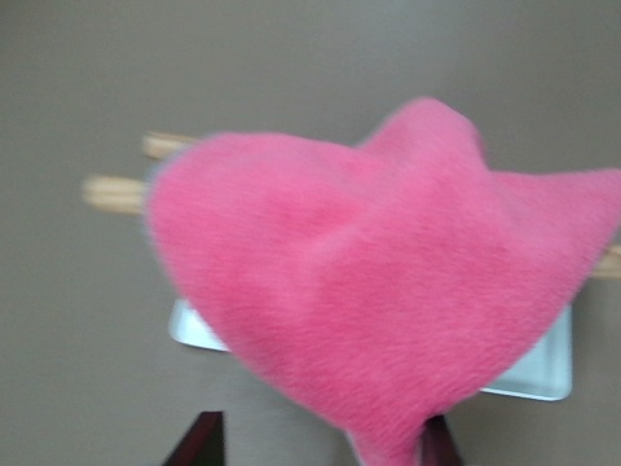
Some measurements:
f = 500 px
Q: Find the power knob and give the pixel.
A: not in this picture
Q: How far does the camera sit from the towel @ [377, 267] (centimetres)? Roughly is fine. Just the number.
A: 15
Q: From this vantage point, how far off is the spot at pixel [254, 113] (centimetres)? Roughly is fine. Just the number.
A: 38
